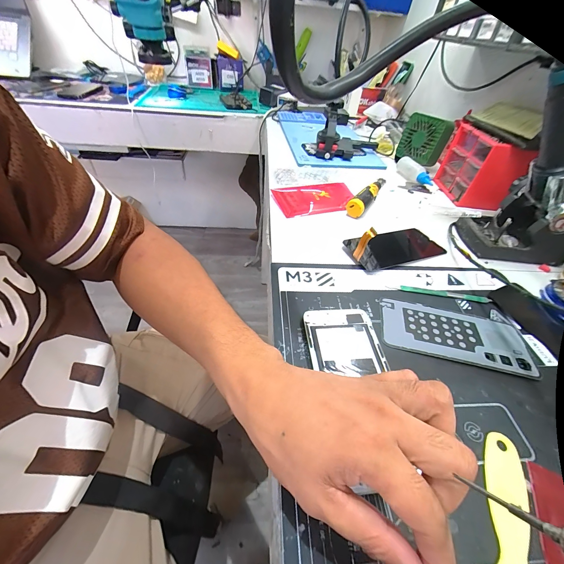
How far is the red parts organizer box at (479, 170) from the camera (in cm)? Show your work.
Opposite edges: (449, 142), (524, 174)
Physical size across the view ~ 16.7 cm
Apparent size = sqrt((524 - 449)**2 + (174 - 142)**2) = 82 px
Focal length ~ 260 px
Distance from the camera = focal length * physical size / apparent size = 260 * 16.7 / 82 = 53.0 cm
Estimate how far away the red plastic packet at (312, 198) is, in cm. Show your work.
Opposite edges: (276, 204), (353, 195)
Physical size across the view ~ 14.8 cm
Apparent size = sqrt((353 - 276)**2 + (204 - 195)**2) = 78 px
Distance from the camera = focal length * physical size / apparent size = 260 * 14.8 / 78 = 49.3 cm
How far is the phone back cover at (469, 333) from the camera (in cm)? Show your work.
Opposite edges: (382, 321), (530, 355)
Physical size across the view ~ 17.3 cm
Apparent size = sqrt((530 - 382)**2 + (355 - 321)**2) = 152 px
Distance from the camera = focal length * physical size / apparent size = 260 * 17.3 / 152 = 29.6 cm
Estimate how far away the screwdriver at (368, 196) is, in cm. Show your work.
Opposite edges: (380, 178), (349, 216)
Physical size across the view ~ 9.5 cm
Apparent size = sqrt((380 - 349)**2 + (216 - 178)**2) = 49 px
Distance from the camera = focal length * physical size / apparent size = 260 * 9.5 / 49 = 50.4 cm
